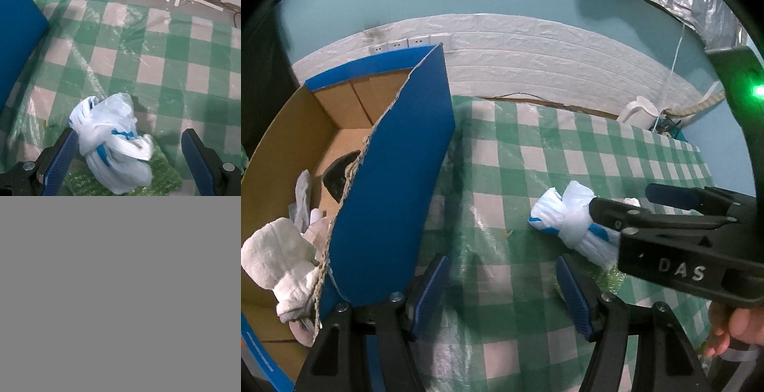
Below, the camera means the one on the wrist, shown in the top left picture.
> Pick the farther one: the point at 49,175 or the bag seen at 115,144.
bag seen at 115,144
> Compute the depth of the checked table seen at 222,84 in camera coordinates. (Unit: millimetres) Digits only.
193
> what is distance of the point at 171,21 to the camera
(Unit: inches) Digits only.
8.1
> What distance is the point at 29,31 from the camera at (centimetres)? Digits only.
18.4
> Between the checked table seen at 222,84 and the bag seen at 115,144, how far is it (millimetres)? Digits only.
152
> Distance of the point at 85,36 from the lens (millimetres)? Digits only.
216
